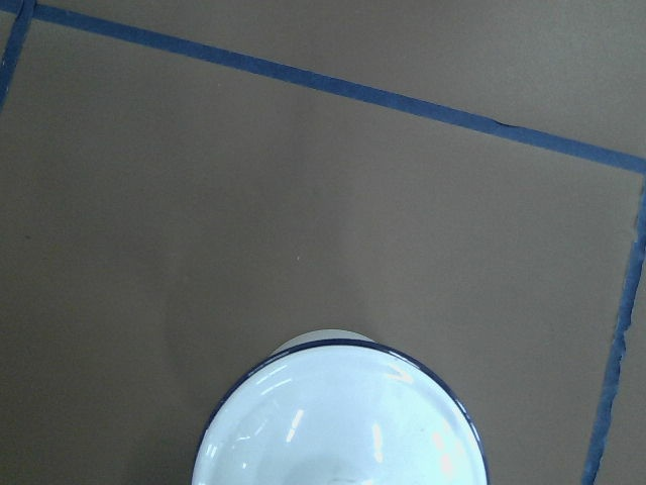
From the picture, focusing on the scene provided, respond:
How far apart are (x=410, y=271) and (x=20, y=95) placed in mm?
256

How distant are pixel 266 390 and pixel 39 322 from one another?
177 mm

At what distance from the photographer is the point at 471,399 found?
27.3 cm

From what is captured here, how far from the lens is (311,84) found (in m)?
0.284

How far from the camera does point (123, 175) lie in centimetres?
27.8

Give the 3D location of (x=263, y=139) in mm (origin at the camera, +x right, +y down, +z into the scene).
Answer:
(-36, -63, 281)

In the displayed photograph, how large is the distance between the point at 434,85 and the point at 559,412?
20.7cm

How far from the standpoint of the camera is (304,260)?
0.907ft

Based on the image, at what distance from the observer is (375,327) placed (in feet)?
0.900

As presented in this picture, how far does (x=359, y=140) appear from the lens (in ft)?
0.926

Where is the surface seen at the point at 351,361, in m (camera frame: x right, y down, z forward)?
(0.010, 0.041, 0.167)

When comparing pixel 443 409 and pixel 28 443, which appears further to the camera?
pixel 28 443

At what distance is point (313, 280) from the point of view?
0.276m

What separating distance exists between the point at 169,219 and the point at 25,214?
8.4 cm

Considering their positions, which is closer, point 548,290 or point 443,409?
point 443,409

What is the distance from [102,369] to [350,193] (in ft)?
0.578

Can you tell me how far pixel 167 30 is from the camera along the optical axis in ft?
0.936

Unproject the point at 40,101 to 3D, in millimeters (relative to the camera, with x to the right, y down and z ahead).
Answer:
(-169, -86, 280)

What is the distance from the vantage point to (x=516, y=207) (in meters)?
0.281

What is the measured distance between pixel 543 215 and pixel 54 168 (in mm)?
293
